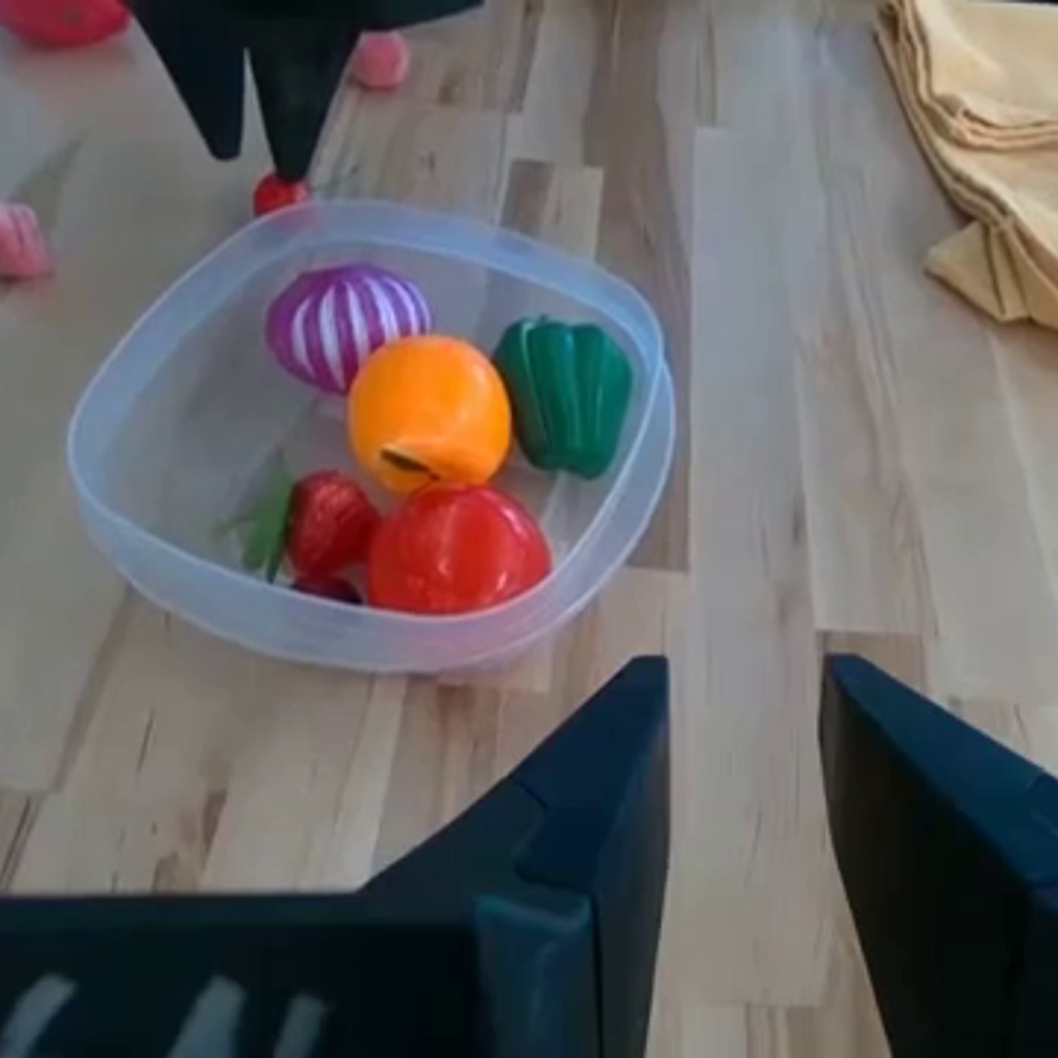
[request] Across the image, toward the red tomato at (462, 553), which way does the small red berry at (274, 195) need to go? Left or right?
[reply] Right.
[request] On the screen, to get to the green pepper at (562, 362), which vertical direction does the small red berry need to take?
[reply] Down.
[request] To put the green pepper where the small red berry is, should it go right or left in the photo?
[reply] Left.
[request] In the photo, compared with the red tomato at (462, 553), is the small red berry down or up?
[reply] Up.
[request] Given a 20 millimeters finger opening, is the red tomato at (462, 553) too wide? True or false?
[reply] True.
